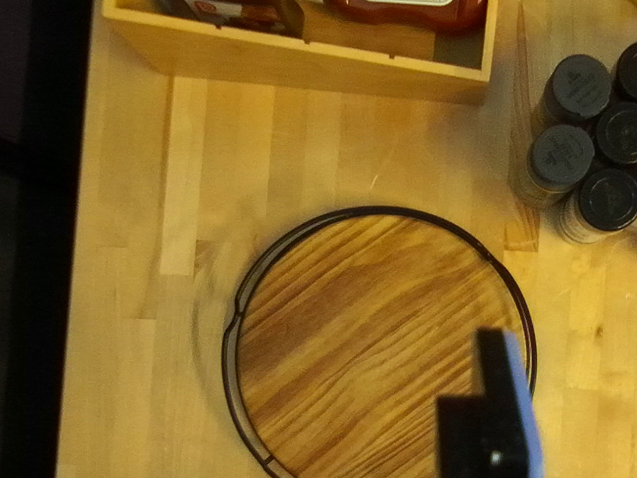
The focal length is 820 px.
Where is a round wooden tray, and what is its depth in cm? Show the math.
Location: (367, 297)
Endpoints: (262, 464), (473, 237)
Span in the image = √((473 - 262)² + (464 - 237)²) = 310 px
Physical span ≈ 24.5 cm
Depth = focal length × physical span / span in the image = 820 × 24.5 / 310 = 64.8 cm
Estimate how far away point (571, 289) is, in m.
0.670
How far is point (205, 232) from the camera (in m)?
0.678
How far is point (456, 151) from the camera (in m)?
0.675
